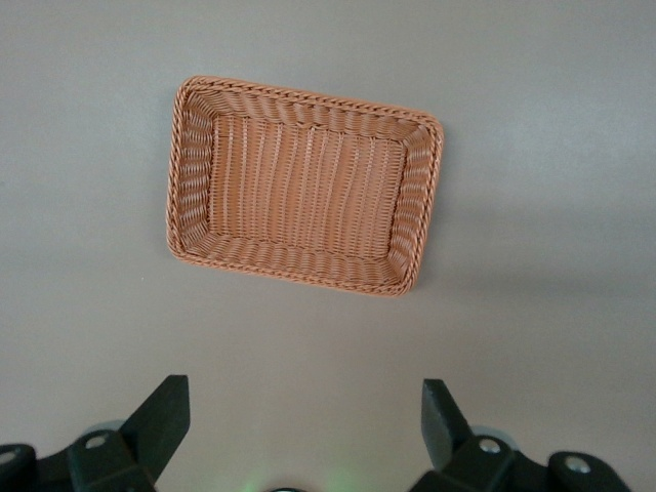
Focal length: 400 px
Prompt: How wide should I open the fingers to get around the brown wicker basket? Roughly is fine.
Response: That'd be about 9 inches.

Prompt: How far is the brown wicker basket from where the picture was taken? Roughly is fine.
Response: Its depth is about 22 inches.

Prompt: Check the length of the brown wicker basket. Roughly is fine.
Response: That's around 13 inches.

